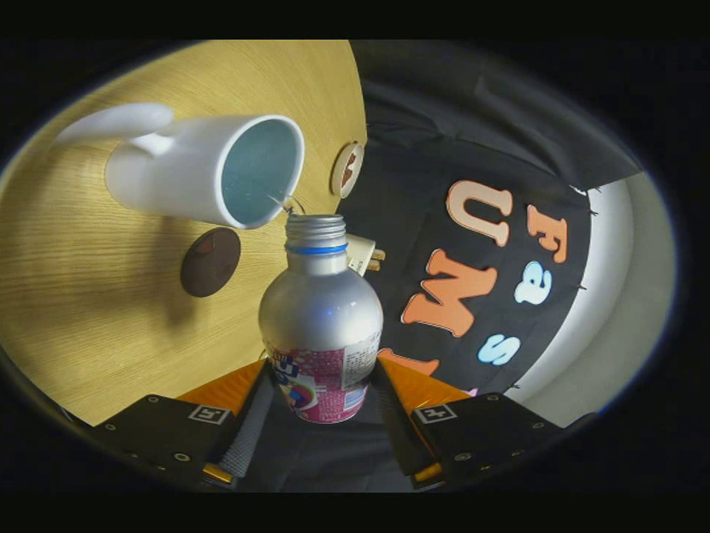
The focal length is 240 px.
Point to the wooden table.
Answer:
(81, 311)

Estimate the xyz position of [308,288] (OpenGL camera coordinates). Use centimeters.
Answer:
(-2.1, -1.1, -10.6)

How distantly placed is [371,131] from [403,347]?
1.01 meters

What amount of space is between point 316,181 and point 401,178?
480 mm

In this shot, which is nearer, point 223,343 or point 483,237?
point 223,343

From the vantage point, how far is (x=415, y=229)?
85.3 centimetres

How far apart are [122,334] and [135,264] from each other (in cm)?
7.5

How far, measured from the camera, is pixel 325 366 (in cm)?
10.7

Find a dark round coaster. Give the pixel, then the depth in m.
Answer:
(210,261), 0.237 m

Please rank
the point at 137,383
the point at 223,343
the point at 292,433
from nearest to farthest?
the point at 137,383
the point at 223,343
the point at 292,433

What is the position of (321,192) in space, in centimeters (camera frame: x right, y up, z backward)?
(-7.8, 20.7, -55.5)

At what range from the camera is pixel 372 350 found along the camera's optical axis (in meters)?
0.12

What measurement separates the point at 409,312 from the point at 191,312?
756 millimetres

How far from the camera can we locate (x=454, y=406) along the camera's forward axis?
7.5 cm

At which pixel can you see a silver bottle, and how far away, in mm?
[319,311], 103 mm

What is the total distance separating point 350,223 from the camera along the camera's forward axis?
870 millimetres

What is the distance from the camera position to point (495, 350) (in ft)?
2.68

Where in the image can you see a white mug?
(207, 172)

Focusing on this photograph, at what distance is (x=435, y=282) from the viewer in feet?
2.77

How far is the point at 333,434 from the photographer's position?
2.470 feet

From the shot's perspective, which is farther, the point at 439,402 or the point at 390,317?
the point at 390,317
